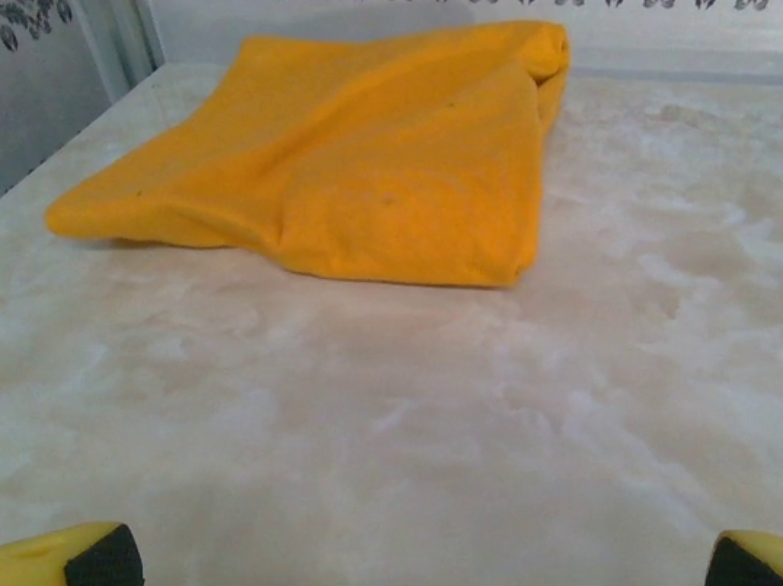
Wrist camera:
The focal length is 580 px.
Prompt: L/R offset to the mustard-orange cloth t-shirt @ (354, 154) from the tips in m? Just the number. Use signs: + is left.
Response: 0.028

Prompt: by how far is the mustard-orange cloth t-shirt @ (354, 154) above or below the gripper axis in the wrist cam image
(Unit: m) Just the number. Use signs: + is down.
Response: -0.040

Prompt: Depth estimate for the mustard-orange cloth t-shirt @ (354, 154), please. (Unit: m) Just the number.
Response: 0.233

